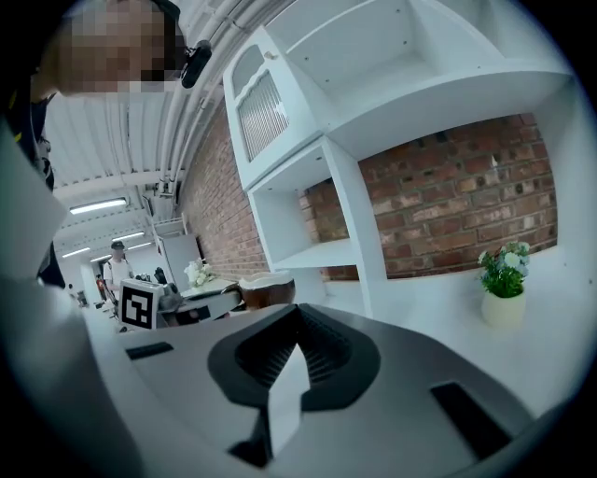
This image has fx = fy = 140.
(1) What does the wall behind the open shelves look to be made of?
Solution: Brick
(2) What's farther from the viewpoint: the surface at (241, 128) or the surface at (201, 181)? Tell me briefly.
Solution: The surface at (201, 181), by depth.
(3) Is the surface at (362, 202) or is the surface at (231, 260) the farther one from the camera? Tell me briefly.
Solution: That's the surface at (231, 260).
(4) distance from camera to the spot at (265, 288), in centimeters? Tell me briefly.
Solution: Approximately 20.7 cm.
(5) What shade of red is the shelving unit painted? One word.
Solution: White
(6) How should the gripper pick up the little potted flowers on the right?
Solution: Grip the pot around its sides and keep it upright, staying clear of the blooms and leaves.
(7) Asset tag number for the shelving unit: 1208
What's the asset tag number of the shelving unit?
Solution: The shelving unit's asset tag number is 1208.
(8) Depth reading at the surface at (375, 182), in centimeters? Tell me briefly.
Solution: I'd estimate 47.2 cm.
